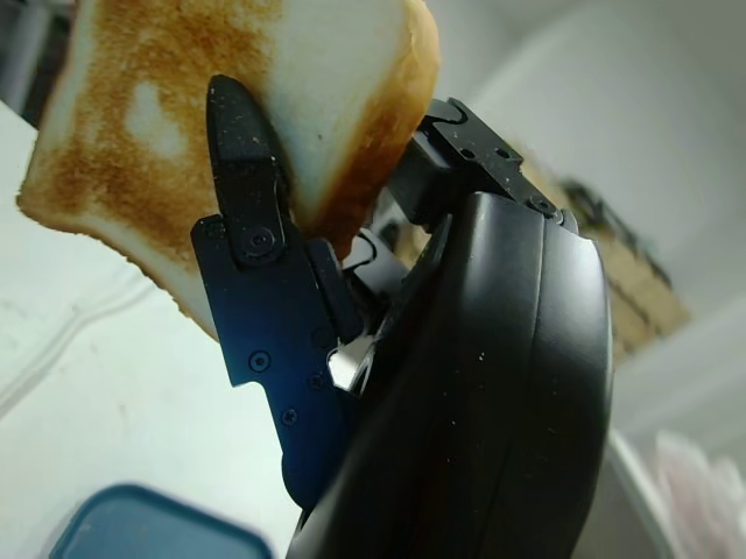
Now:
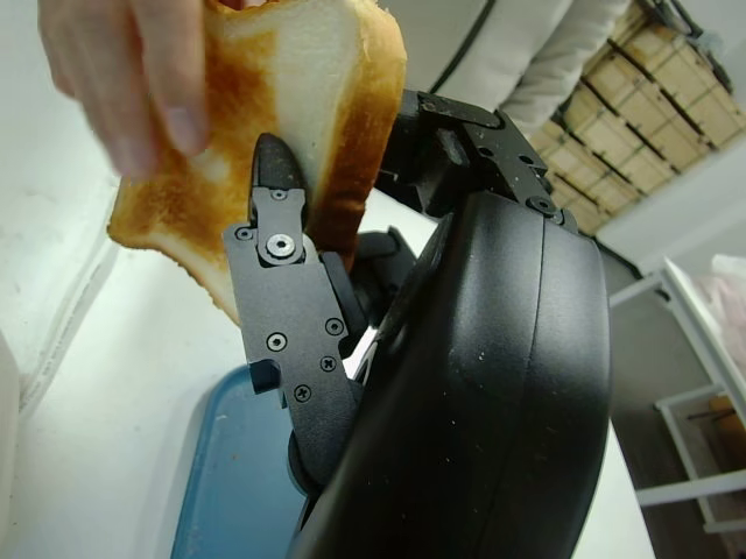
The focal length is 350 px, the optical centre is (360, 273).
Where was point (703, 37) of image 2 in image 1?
[640, 244]
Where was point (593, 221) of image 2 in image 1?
hidden
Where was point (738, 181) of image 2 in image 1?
[688, 367]
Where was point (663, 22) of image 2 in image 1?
[603, 226]
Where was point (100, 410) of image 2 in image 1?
out of view
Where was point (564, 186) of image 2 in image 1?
hidden
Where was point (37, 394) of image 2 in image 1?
out of view
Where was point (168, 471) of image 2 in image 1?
out of view
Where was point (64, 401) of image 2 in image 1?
out of view
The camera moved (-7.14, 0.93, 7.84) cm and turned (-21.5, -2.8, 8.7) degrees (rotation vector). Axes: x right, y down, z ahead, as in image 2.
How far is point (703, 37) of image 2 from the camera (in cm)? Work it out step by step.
Same point in image 1: (640, 244)
Lens distortion: too large to triangulate
Estimated depth ≈ 205.4 cm
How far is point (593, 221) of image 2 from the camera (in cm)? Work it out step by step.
Same point in image 1: hidden, so can't triangulate
Estimated depth ≈ 289.1 cm
